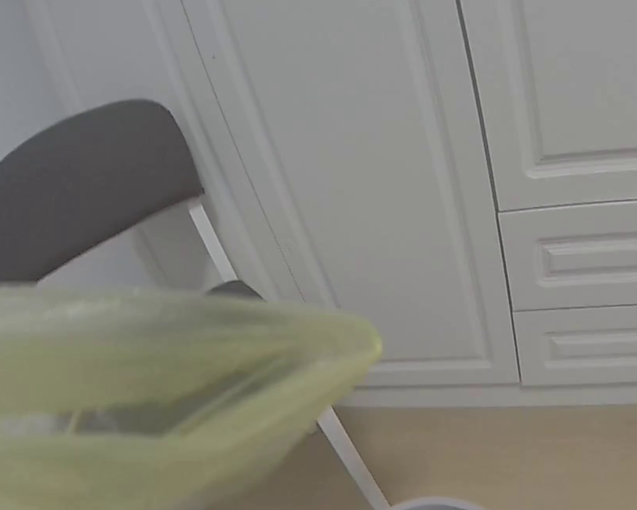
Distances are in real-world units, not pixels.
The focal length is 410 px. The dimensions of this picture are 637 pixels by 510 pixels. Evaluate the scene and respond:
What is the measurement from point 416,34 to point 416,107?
10.0cm

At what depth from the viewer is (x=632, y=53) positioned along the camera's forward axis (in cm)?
40.0

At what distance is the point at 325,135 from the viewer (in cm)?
64.7

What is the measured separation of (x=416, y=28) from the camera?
1.694 feet

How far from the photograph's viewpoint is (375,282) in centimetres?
73.8

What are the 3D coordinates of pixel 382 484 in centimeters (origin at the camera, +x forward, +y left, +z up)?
(72.0, -11.0, -45.1)

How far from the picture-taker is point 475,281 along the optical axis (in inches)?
25.38

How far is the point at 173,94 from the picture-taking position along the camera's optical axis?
726mm

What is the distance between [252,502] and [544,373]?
69.1 centimetres

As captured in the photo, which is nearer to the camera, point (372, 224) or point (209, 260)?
point (372, 224)

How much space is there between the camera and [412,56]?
1.759 feet

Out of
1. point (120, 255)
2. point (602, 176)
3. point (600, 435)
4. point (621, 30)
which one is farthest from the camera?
point (120, 255)

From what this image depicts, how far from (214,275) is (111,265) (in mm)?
417

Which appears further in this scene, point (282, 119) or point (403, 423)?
point (403, 423)

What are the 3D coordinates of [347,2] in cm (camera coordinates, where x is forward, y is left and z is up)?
(54.0, -2.1, 34.4)

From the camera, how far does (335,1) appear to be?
546 mm

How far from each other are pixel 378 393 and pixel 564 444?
429 mm

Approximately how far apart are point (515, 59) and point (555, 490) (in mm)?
687

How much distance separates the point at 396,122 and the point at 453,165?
0.10 metres

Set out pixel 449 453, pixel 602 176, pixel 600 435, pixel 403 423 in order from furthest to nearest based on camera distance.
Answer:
pixel 403 423 → pixel 449 453 → pixel 600 435 → pixel 602 176

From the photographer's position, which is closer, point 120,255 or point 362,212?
point 362,212

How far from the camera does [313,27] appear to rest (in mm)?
575

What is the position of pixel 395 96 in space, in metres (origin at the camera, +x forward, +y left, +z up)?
(0.571, -0.099, 0.225)
